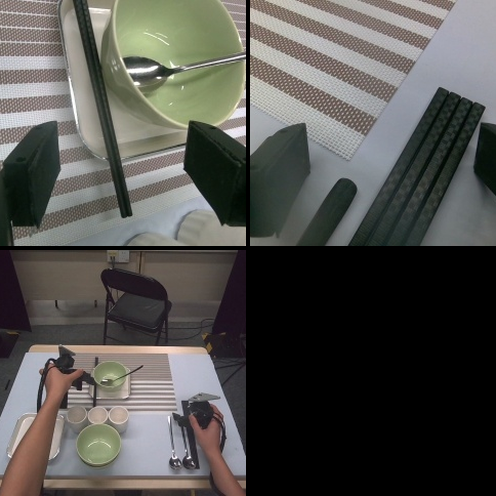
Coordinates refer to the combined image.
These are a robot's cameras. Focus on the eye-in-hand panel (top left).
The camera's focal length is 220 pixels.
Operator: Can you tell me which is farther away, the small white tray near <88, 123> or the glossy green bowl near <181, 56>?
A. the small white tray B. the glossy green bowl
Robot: B. the glossy green bowl
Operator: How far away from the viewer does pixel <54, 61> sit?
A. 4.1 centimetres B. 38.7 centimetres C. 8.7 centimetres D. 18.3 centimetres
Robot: D. 18.3 centimetres
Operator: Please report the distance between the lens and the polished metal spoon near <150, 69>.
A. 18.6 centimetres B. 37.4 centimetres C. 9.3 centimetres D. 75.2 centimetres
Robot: A. 18.6 centimetres
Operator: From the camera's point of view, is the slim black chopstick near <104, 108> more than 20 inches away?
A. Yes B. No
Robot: B. No
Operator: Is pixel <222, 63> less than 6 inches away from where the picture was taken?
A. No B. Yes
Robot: A. No
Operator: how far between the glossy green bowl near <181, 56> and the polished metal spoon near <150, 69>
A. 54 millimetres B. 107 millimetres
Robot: A. 54 millimetres
